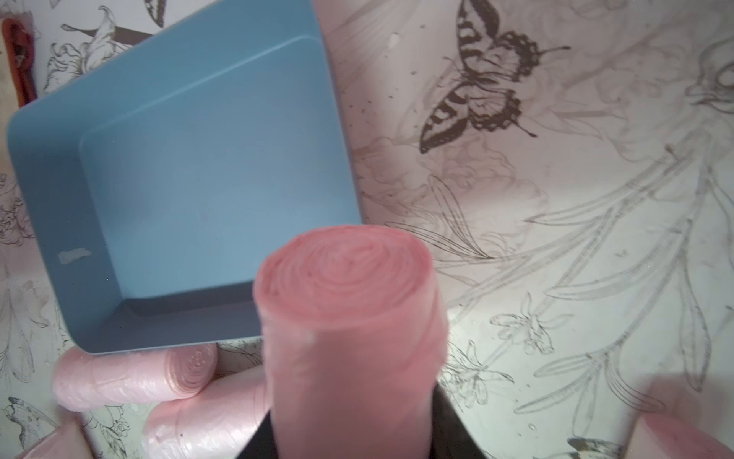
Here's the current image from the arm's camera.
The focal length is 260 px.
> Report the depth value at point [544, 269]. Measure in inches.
6.4 in.
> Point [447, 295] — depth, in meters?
0.178 m.
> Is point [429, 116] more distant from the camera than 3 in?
Yes.
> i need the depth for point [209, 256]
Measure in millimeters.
219 mm.
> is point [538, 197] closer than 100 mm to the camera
No.
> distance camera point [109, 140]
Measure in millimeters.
229 mm.
